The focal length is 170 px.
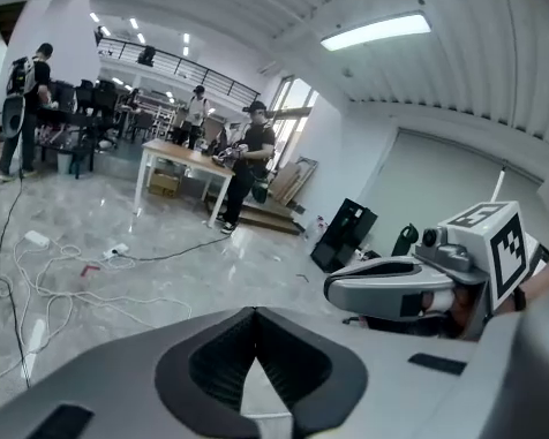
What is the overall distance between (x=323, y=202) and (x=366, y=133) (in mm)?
1595

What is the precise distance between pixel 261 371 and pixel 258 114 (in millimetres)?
2430

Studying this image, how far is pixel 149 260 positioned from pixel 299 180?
345.9cm

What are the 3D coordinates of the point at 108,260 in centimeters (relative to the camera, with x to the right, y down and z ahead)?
(-120.8, 30.7, 93.1)

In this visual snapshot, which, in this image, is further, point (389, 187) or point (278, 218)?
point (278, 218)

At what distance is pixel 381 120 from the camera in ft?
9.099

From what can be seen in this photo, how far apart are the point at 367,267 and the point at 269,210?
127.54 inches

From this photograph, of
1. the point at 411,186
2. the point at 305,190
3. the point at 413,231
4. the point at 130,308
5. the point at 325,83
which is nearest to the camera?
the point at 130,308

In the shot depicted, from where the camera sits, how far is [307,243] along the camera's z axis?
115.07 inches

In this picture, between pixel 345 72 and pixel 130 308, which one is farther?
pixel 345 72

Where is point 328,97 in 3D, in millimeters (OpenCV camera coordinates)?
(1122, -2439, 3069)

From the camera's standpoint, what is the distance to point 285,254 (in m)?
2.498

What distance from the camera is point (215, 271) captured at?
4.886 ft

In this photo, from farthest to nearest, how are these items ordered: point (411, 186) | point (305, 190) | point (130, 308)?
point (305, 190) > point (411, 186) > point (130, 308)

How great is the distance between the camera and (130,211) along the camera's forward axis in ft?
5.152

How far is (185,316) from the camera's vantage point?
3.104ft

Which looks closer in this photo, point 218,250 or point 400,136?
point 218,250

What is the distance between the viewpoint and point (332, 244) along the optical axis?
2571 millimetres

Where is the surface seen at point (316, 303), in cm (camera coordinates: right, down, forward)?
(47.0, 90.7, 177.2)

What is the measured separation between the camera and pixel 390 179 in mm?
2735

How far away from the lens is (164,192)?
2232mm

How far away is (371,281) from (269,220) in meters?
3.038

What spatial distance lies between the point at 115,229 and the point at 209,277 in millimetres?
995
